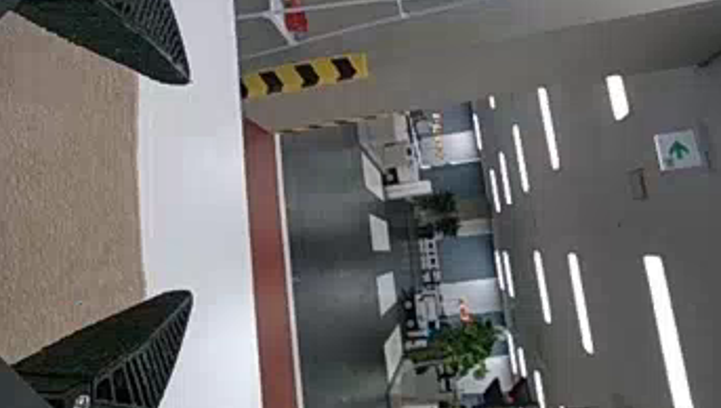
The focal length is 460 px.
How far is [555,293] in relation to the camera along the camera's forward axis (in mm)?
7305

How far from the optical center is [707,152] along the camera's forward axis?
2702mm

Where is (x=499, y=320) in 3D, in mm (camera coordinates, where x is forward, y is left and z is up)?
(10442, -3163, -2651)

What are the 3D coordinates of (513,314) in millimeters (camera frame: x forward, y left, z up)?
(10320, -3462, -2482)

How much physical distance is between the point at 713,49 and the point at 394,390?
5.808 metres

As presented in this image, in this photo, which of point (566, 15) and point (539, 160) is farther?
point (539, 160)

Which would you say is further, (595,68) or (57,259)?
(595,68)

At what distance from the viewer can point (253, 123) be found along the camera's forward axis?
288.8cm

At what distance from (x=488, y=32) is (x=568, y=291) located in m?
5.545

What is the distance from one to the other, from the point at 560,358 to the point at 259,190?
685.9cm

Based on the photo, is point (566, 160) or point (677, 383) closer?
point (677, 383)

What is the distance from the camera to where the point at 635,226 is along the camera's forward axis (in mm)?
3938

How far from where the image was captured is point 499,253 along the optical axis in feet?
34.292

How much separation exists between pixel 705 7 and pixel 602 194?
2.968 meters

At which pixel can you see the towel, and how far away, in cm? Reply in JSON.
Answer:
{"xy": [66, 188], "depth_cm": 30.7}

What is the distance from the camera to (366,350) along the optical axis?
5.438m

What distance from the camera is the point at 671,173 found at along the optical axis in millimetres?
3194

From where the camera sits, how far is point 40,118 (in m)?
0.292
